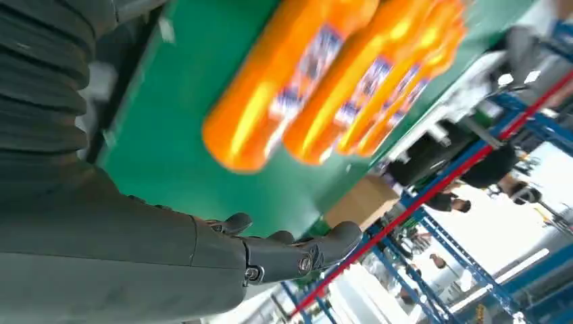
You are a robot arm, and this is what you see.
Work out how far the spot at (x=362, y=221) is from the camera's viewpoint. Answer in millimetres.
approximately 873 mm

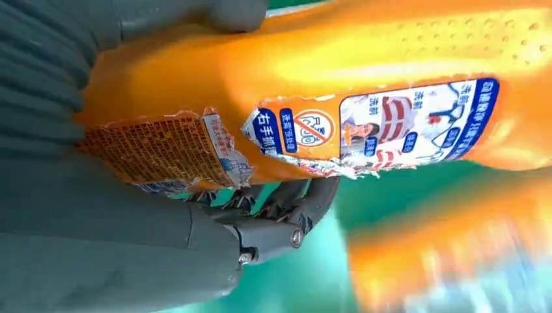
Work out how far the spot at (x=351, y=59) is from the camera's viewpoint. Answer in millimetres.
approximately 100 mm

